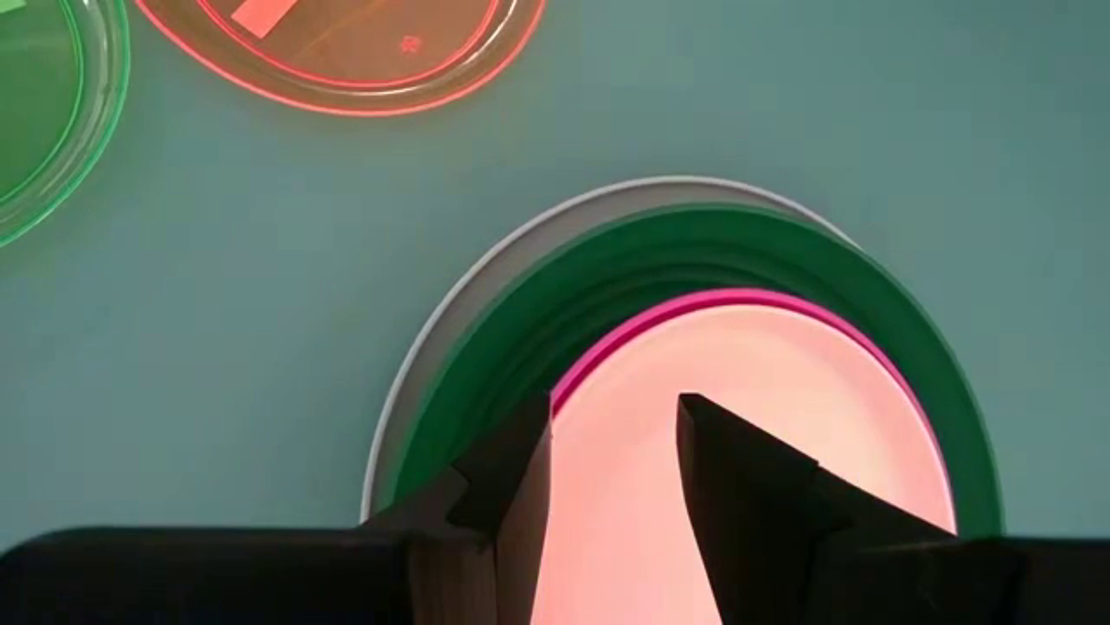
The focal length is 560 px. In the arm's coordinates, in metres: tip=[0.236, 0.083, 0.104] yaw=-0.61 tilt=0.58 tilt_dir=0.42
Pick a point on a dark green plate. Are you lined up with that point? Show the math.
Dark green plate: pixel (677, 250)
Where the gripper would land: (498, 406)
Error right in the image ≈ 0.060 m
Error up in the image ≈ 0.057 m
Image right, in the arm's axes = (cos(yaw), sin(yaw)) = (cos(-0.61), sin(-0.61)) = (0.820, -0.573)
Image up, in the arm's axes = (-sin(yaw), cos(yaw)) = (0.573, 0.820)
Move = error right * image right + error up * image up = 0.060 * (0.820, -0.573) + 0.057 * (0.573, 0.820) = (0.082, 0.012) m
Goal = tip + move = (0.236, 0.083) + (0.082, 0.012) = (0.318, 0.095) m
Length of the move = sqrt(0.082^2 + 0.012^2) = 0.083 m
Lined up (within 0.02 m)? 0.083 >= 0.02, so no
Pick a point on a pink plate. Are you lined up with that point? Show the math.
Pink plate: pixel (772, 356)
Where the gripper would land: (498, 406)
Error right in the image ≈ 0.100 m
Error up in the image ≈ 0.019 m
Image right, in the arm's axes = (cos(yaw), sin(yaw)) = (cos(-0.61), sin(-0.61)) = (0.820, -0.573)
Image up, in the arm's axes = (-sin(yaw), cos(yaw)) = (0.573, 0.820)
Move = error right * image right + error up * image up = 0.100 * (0.820, -0.573) + 0.019 * (0.573, 0.820) = (0.093, -0.042) m
Goal = tip + move = (0.236, 0.083) + (0.093, -0.042) = (0.329, 0.041) m
Length of the move = sqrt(0.093^2 + (-0.042)^2) = 0.102 m
Lined up (within 0.02 m)? 0.102 >= 0.02, so no
